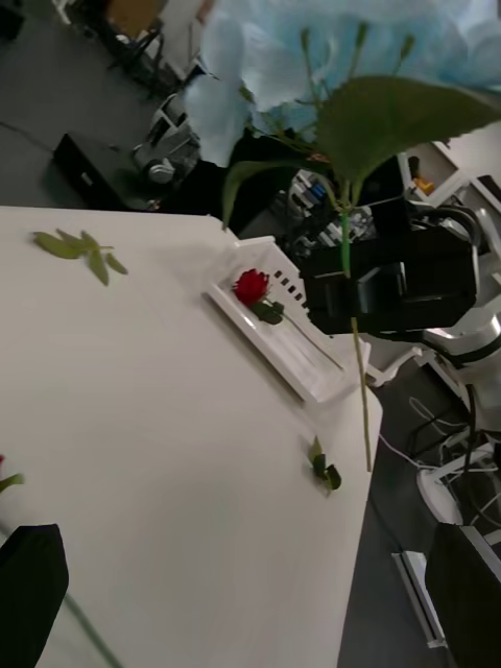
### I'm curious how wide the red flower near (249,288) is.
[a] 3.9 in
[b] 2.6 in
b

### Depth estimate for the red flower near (249,288), please.
[a] 58.1 in
[b] 34.7 in
b

